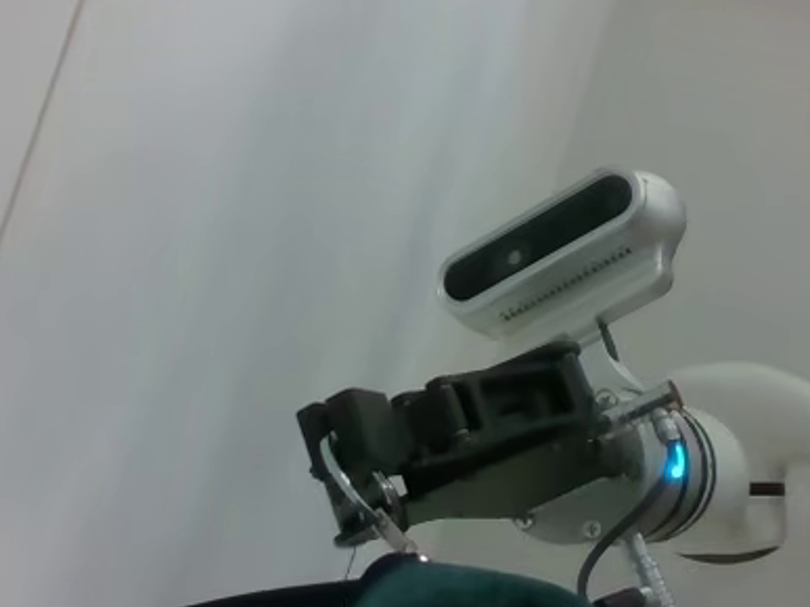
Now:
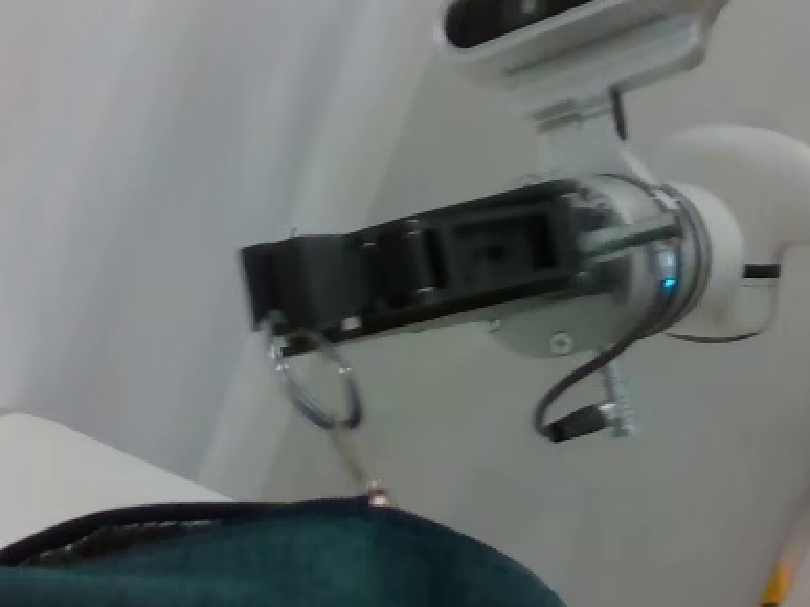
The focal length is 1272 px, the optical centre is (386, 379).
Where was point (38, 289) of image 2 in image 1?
[90, 590]
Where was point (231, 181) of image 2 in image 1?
[285, 495]
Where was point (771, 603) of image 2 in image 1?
out of view
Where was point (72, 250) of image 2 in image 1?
[124, 552]
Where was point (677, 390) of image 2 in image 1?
out of view
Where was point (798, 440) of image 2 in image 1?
out of view
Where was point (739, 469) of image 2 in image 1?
out of view
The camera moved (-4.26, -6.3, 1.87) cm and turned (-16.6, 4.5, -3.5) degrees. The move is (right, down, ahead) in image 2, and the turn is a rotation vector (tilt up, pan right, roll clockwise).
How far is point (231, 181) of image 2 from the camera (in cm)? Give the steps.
Match in image 1: (285, 495)
Lens distortion: small
Without the rotation = (285, 495) rotated by (16.6, -4.5, 3.5) degrees = (185, 112)
Parallax in y = 112 − 181 = -69 px
Pixels from centre = 112 − 379 = -267 px
Depth = (focal length × move down − pixels from centre × move ahead) ÷ parallax = (1272 × (-6.3) − (-267) × 1.87) ÷ (-69) = (-8013.6 − (-499.29)) ÷ (-69) = -7514.31 ÷ (-69) = 108.9 cm
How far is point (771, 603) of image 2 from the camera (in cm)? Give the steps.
Match in image 1: out of view, so can't triangulate
Estimated depth ≈ 168.6 cm
